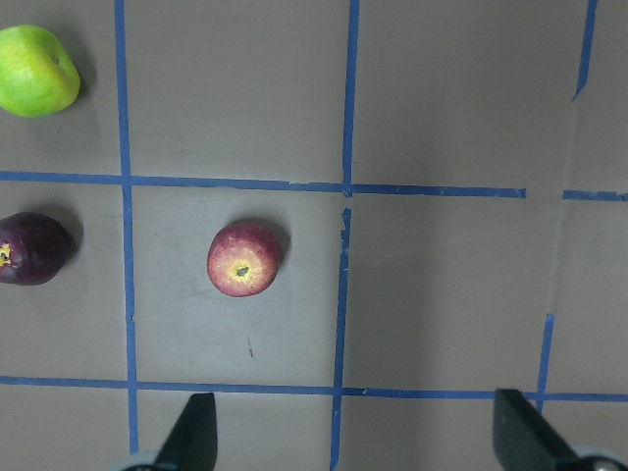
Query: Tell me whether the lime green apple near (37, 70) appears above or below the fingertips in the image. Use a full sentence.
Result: In the image, the lime green apple near (37, 70) is above the fingertips.
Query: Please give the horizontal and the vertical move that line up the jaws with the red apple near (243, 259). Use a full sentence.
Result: To line the gripper up with the red apple near (243, 259), it should move 86 millimeters left and 3 millimeters up.
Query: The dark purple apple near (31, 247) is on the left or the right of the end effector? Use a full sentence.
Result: From the hand's current position, the dark purple apple near (31, 247) is to the left.
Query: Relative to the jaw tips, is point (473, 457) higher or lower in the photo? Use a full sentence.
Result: Point (473, 457) is lower in the photo.
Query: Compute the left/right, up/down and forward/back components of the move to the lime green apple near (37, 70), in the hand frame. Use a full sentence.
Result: The TCP reaches the lime green apple near (37, 70) after a tool-frame translation of 266 millimeters left, 179 millimeters up and 268 millimeters forward.
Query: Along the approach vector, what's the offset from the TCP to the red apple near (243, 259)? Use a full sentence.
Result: Projected onto the approach axis, the distance from the fingertips to the red apple near (243, 259) comes to 286 millimeters.
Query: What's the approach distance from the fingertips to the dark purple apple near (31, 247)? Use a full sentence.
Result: Depth-wise, along the approach, the dark purple apple near (31, 247) lies in front of the fingers by 281 millimeters.
